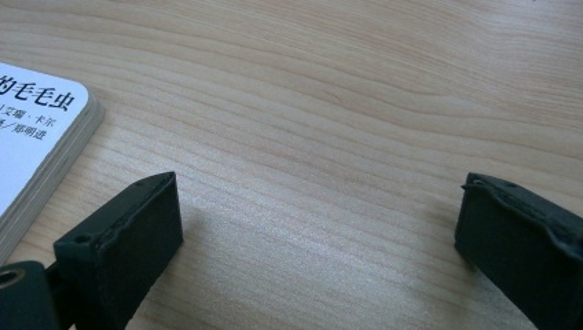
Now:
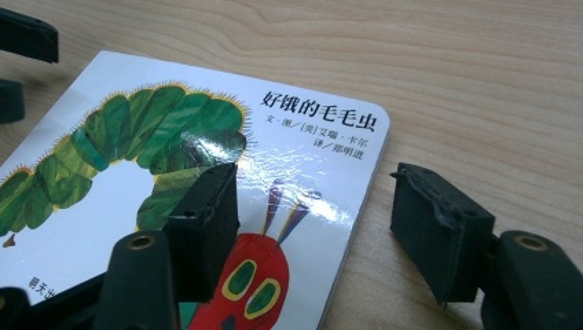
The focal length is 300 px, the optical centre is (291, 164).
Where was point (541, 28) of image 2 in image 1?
[266, 22]
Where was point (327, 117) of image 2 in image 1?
[20, 95]
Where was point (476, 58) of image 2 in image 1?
[207, 45]
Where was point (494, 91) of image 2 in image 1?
[212, 76]
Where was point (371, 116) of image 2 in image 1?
[70, 95]
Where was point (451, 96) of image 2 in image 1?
[174, 80]
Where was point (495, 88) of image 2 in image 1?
[214, 73]
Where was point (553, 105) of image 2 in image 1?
[255, 89]
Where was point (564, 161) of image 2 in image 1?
[247, 139]
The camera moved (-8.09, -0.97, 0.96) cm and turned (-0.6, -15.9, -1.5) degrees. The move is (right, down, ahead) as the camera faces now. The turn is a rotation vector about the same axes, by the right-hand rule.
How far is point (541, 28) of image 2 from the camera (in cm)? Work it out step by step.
Same point in image 1: (266, 22)
Lens distortion: small
With the camera's turn undone = (266, 22) rotated by (0.6, 15.9, 1.5) degrees = (354, 16)
Shift in x = 354 − 541 = -187 px
Pixels from centre = 354 − 291 = 63 px
Depth = (focal length × move right − pixels from centre × move ahead) / shift = (300 × (-8.09) − 63 × 0.96) / (-187) = (-2427 − 60.48) / (-187) = -2487.48 / (-187) = 13.3 cm
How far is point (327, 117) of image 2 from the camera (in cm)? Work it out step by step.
Same point in image 1: (20, 95)
Lens distortion: small
With the camera's turn undone = (20, 95) rotated by (0.6, 15.9, 1.5) degrees = (145, 99)
Shift in x = 145 − 327 = -182 px
Pixels from centre = 145 − 291 = -146 px
Depth = (focal length × move right − pixels from centre × move ahead) / shift = (300 × (-8.09) − (-146) × 0.96) / (-182) = (-2427 − (-140.16)) / (-182) = -2286.84 / (-182) = 12.6 cm
